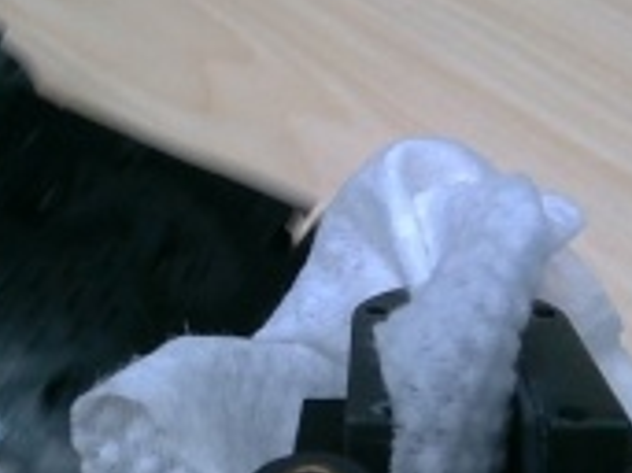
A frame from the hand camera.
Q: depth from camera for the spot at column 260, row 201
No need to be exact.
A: approx. 0.14 m
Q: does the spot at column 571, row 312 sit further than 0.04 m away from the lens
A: yes
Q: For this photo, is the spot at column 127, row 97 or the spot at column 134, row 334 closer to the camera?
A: the spot at column 134, row 334
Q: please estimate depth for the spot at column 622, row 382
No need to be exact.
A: approx. 0.10 m
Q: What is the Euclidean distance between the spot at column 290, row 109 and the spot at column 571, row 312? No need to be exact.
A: approx. 0.13 m
